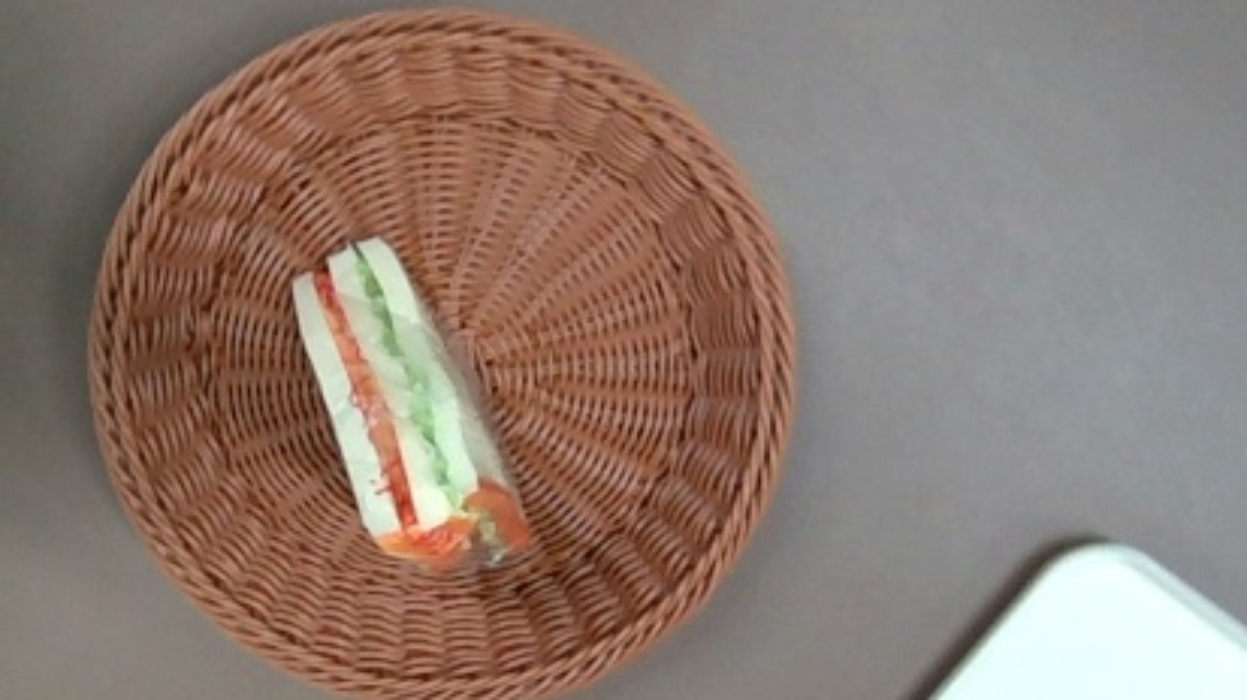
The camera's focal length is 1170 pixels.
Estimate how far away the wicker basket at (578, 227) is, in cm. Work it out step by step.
Actual span ≈ 28.9 cm
Opposite edges: (92, 359), (792, 359)
Span in the image = 792 − 92 = 700 px
Depth = focal length × actual span ÷ span in the image = 1170 × 28.9 ÷ 700 = 48.3 cm
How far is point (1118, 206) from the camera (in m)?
0.51
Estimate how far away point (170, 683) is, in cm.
58.0
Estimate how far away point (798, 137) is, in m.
0.51
